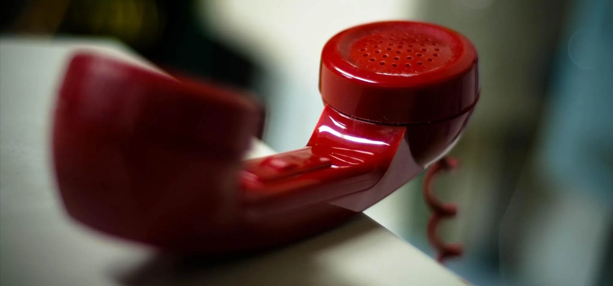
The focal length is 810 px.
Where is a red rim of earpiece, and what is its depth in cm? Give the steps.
Pixel: (399, 72)
Opposite edges: (320, 71), (476, 73)
Apparent size = sqrt((476 - 320)**2 + (73 - 71)**2) = 156 px
Real size ~ 6.3 cm
Distance from the camera = focal length * real size / apparent size = 810 * 6.3 / 156 = 32.7 cm
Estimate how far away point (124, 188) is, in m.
0.24
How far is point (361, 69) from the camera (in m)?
0.33
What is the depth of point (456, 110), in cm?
33.2
